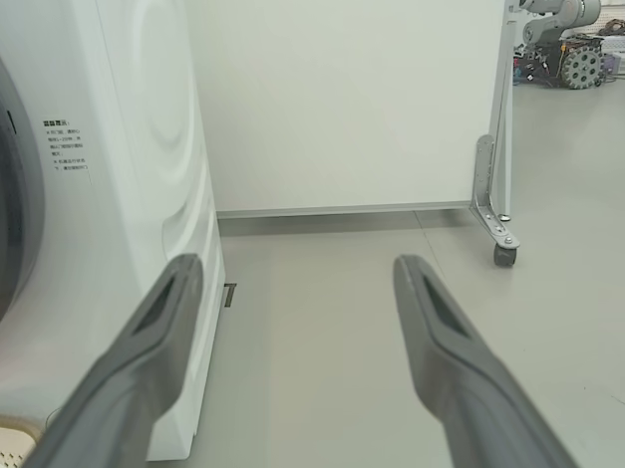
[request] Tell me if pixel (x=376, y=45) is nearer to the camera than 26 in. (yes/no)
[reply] No.
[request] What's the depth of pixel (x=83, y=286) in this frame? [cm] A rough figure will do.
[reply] 48 cm.
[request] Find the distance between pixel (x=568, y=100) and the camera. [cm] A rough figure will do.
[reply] 215 cm.
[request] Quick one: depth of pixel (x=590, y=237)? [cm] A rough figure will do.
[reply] 108 cm.
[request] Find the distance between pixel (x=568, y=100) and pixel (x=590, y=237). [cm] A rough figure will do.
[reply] 130 cm.
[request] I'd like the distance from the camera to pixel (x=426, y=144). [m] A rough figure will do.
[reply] 1.04 m.
